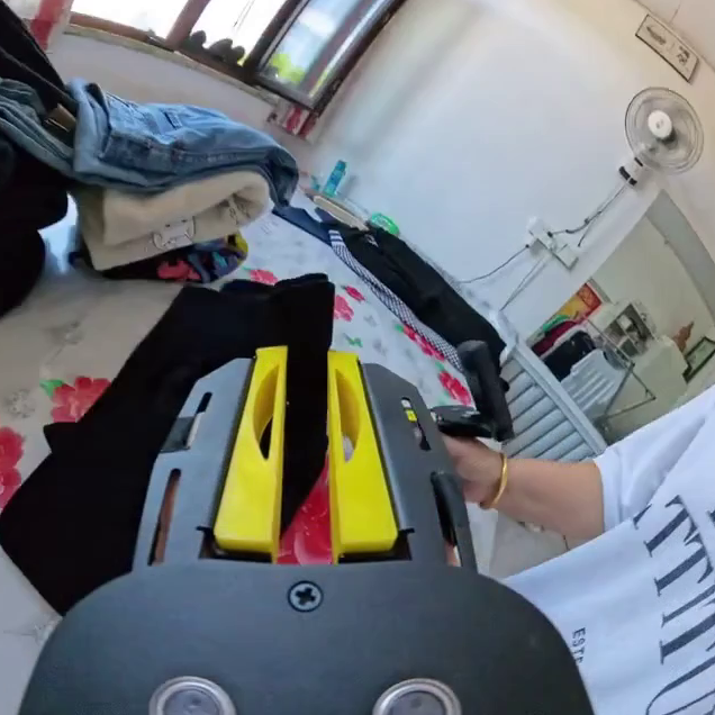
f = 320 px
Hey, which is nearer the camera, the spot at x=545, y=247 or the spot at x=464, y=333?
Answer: the spot at x=464, y=333
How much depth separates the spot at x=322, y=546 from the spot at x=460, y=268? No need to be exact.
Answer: 6 feet
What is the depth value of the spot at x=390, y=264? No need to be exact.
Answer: 4 feet
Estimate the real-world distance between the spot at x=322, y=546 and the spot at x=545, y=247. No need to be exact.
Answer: 7 feet
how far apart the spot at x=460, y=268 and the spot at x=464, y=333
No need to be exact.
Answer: 4 feet
